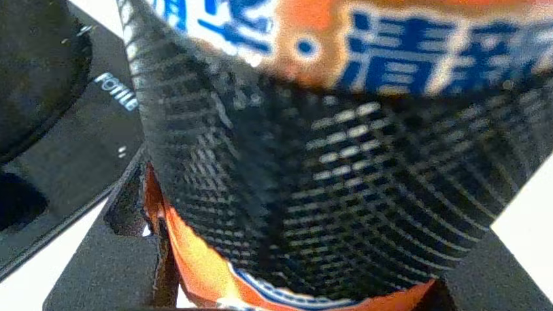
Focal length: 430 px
* **measured depth of the point at x=33, y=28:** 21.7 cm
* **real distance the point at x=8, y=109 to the point at x=4, y=93:** 1.3 cm
* **est. distance the point at x=33, y=28 to the point at x=10, y=145:** 8.1 cm
* **the point at x=4, y=93 depth (from camera):** 18.9 cm
* **the point at x=21, y=102 range from camera:** 18.6 cm
* **viewer distance to the point at x=8, y=109:** 18.3 cm
* **distance camera to the point at x=10, y=145:** 17.2 cm
